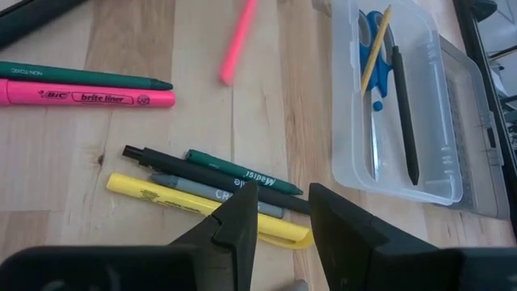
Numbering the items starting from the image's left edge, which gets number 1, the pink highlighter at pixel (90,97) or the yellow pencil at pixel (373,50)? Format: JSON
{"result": "the pink highlighter"}

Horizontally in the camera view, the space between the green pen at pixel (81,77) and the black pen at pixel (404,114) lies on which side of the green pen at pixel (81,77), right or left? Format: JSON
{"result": "right"}

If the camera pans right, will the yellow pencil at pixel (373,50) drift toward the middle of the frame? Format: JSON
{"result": "yes"}

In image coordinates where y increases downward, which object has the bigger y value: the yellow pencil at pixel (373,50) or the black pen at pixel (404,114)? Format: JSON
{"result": "the black pen"}

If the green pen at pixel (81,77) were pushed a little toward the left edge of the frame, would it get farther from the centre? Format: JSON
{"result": "yes"}

